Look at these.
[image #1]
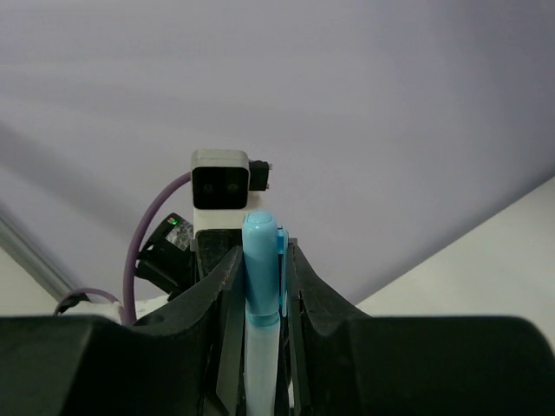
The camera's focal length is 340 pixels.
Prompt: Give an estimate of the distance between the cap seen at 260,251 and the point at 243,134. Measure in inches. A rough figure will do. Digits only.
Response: 20

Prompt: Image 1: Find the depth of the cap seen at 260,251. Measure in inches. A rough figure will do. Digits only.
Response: 5

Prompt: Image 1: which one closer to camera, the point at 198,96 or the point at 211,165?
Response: point at 211,165

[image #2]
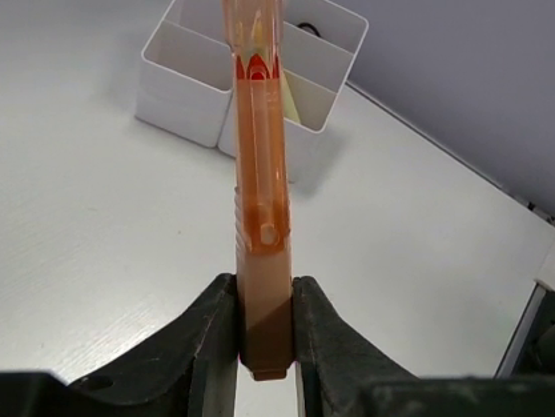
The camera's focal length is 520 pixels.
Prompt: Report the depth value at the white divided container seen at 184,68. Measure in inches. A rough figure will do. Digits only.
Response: 21

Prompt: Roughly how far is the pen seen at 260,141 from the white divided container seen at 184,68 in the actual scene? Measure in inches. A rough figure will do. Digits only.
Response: 17

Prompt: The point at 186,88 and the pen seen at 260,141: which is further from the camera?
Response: point at 186,88

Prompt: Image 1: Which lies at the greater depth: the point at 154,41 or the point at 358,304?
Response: point at 358,304

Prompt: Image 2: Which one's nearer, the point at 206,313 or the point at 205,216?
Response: point at 206,313

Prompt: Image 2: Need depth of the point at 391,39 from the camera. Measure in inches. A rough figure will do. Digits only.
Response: 29

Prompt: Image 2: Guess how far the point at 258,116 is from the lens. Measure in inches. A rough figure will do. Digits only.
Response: 5

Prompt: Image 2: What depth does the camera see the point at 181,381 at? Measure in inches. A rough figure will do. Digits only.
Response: 3

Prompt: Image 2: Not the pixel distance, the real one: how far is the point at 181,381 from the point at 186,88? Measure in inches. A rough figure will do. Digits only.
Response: 18

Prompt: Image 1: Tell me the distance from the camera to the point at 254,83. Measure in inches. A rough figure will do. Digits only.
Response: 23

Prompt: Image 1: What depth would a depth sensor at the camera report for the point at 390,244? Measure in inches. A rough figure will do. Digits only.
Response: 27

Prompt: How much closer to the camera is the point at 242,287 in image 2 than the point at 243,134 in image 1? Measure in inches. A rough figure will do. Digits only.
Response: 19

